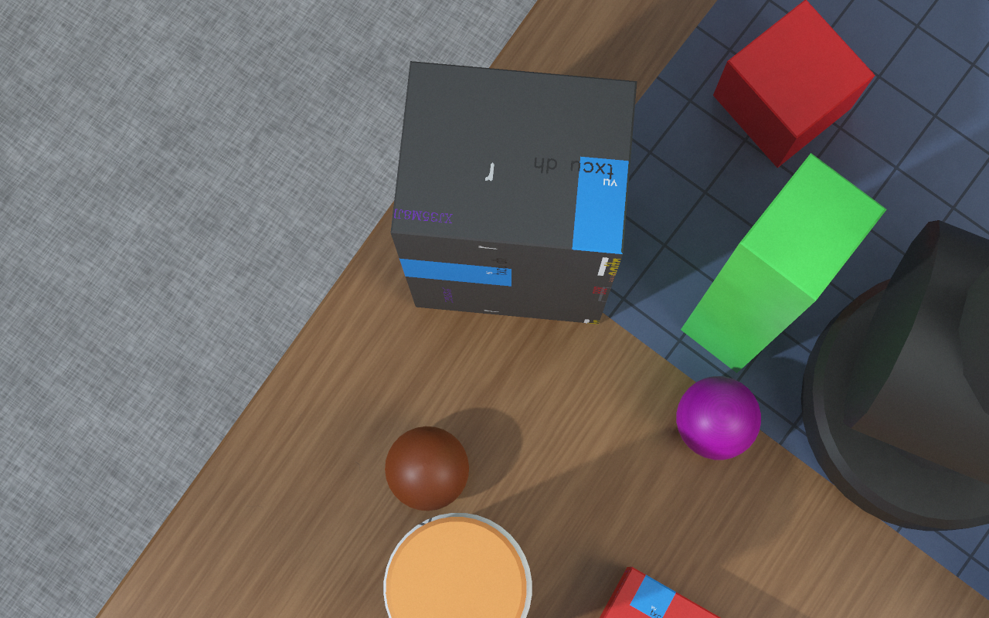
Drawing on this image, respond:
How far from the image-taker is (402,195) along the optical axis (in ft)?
1.830

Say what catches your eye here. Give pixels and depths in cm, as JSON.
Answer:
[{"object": "box", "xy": [512, 190], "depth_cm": 55.8}, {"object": "ball", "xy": [718, 418], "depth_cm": 65.5}]

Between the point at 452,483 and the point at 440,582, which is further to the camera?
the point at 452,483

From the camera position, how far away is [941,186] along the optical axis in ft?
2.348

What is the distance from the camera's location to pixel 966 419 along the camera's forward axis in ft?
1.787

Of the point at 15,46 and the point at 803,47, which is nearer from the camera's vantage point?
the point at 803,47

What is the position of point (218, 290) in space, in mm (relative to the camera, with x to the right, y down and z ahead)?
(-300, -21, 1541)

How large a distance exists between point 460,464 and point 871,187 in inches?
9.94

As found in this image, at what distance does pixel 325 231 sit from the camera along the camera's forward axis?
1552 mm

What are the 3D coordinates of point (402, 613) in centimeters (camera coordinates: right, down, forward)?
(-3.6, 12.0, 56.0)

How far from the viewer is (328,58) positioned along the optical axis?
5.216ft

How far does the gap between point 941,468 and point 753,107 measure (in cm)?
19.2

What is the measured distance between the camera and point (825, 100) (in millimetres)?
673

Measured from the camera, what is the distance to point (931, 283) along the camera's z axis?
541 mm

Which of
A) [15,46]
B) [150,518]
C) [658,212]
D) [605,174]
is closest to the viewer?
[605,174]

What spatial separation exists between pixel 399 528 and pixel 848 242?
0.900 feet

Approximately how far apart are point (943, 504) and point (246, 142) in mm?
1075

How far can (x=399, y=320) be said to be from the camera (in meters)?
0.706
